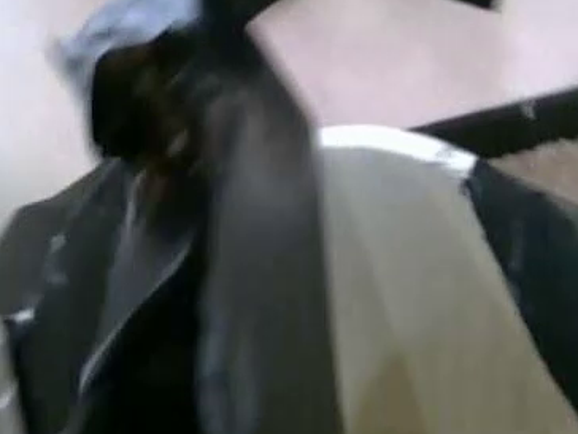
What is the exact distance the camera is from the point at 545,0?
45.7 centimetres

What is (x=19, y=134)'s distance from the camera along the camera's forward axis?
21.46 inches

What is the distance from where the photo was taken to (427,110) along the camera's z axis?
20.86 inches

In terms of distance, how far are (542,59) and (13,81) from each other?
0.517m

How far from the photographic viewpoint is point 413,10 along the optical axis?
1.518 feet

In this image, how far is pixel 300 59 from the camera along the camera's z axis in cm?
49.2

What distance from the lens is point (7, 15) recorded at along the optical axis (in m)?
0.456

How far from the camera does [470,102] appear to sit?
52.5cm

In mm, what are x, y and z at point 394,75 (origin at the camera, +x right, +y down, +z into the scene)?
(100, -102, 504)

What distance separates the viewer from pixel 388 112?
0.532 m

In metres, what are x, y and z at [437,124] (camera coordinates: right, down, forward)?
(0.151, -0.072, 0.544)

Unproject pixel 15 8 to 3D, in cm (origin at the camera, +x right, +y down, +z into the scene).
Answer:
(-25.5, -14.5, 45.2)

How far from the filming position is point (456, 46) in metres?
0.486
